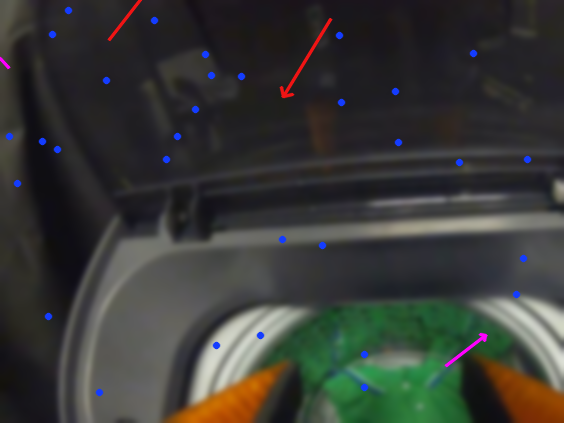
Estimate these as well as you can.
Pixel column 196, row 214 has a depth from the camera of 193 millimeters.
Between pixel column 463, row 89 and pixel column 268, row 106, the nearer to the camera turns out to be pixel column 463, row 89.
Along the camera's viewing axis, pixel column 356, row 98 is 149 millimeters out.
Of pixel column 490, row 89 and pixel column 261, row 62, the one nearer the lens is pixel column 490, row 89.
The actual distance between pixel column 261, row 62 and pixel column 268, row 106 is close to 27 millimeters.
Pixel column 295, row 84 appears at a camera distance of 152 millimeters.
